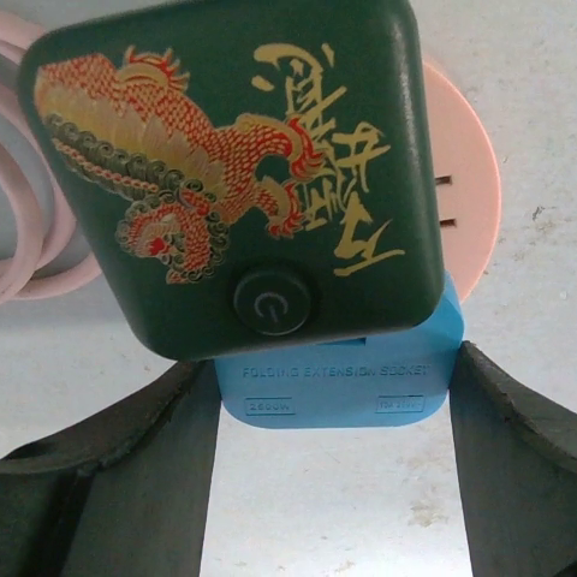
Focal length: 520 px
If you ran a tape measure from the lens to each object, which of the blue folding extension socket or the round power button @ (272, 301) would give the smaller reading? the round power button
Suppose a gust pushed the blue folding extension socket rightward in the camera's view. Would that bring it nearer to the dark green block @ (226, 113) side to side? no
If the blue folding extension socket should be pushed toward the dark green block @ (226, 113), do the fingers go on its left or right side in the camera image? right
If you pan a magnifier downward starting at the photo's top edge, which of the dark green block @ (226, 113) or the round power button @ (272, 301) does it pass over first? the dark green block
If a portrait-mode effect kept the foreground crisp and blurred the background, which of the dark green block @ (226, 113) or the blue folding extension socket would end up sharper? the dark green block
